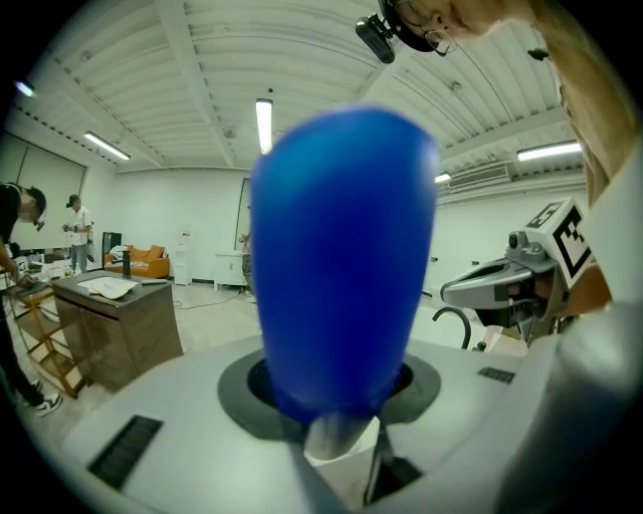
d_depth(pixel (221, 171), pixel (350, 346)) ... 9.0 ft
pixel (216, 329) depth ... 4.6 ft
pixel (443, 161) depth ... 6.1 ft
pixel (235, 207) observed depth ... 9.8 ft
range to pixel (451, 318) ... 3.4 ft
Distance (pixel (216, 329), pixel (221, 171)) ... 10.7 ft
